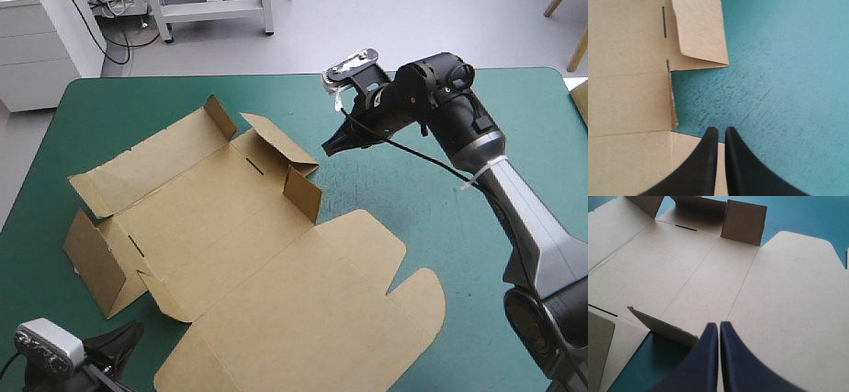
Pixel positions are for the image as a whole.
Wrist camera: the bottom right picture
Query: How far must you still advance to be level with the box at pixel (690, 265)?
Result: Roughly 29.6cm
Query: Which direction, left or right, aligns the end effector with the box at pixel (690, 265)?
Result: Left
